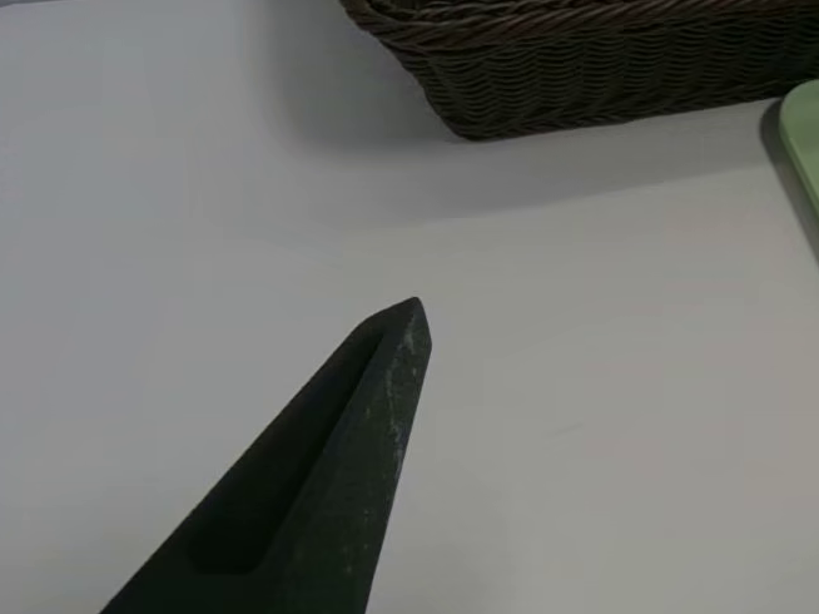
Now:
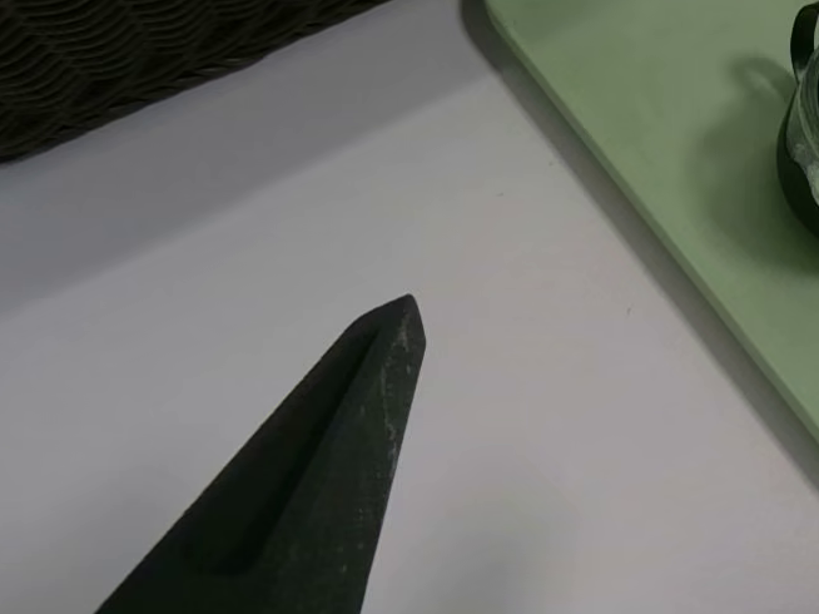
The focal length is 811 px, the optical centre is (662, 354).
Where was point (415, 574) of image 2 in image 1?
[635, 437]
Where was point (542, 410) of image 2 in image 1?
[744, 369]
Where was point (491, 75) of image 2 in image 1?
[769, 165]
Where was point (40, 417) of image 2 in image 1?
[448, 280]
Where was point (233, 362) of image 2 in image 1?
[563, 283]
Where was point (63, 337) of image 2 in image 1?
[473, 242]
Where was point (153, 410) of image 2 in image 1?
[510, 295]
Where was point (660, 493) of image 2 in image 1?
[809, 444]
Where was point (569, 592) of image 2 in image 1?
[729, 482]
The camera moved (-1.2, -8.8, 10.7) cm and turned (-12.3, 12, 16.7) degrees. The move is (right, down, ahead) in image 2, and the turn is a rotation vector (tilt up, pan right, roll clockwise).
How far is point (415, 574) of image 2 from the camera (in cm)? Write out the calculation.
In image 1: (635, 437)
Lens distortion: small
Without the rotation = (635, 437) rotated by (12.3, -12, -16.7) degrees = (463, 294)
Disparity in y = 294 - 574 = -280 px
Pixels from centre = 294 - 354 = -60 px
Depth = (focal length * move down - pixels from centre * move ahead) / disparity = (811 * (-8.8) - (-60) * 10.7) / (-280) = (-7136.8 - (-642)) / (-280) = -6494.8 / (-280) = 23.2 cm
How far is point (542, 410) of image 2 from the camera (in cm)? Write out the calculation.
In image 1: (744, 369)
Lens distortion: small
Without the rotation = (744, 369) rotated by (12.3, -12, -16.7) degrees = (550, 195)
Disparity in y = 195 - 410 = -215 px
Pixels from centre = 195 - 354 = -159 px
Depth = (focal length * move down - pixels from centre * move ahead) / disparity = (811 * (-8.8) - (-159) * 10.7) / (-215) = (-7136.8 - (-1701.3)) / (-215) = -5435.5 / (-215) = 25.3 cm
